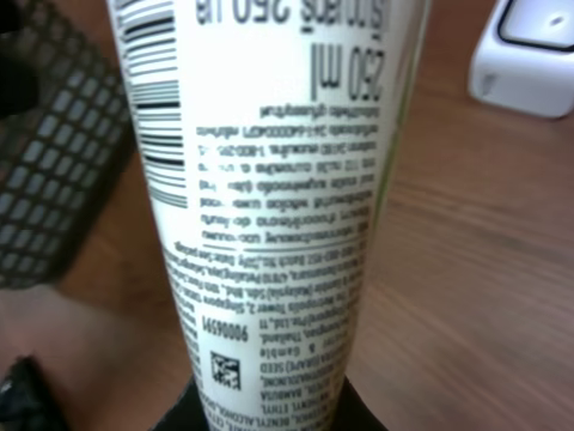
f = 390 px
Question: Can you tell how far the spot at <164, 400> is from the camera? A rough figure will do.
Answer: The depth is 444 mm.

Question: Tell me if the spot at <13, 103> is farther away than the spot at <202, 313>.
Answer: yes

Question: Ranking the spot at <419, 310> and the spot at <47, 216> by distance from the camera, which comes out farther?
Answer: I'd go with the spot at <47, 216>.

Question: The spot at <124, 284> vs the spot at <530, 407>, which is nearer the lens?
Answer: The spot at <530, 407>, I think.

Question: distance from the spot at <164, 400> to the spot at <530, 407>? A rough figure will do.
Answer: Around 365 mm, point to point.

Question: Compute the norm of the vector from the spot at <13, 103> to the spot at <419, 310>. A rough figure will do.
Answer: 346 mm

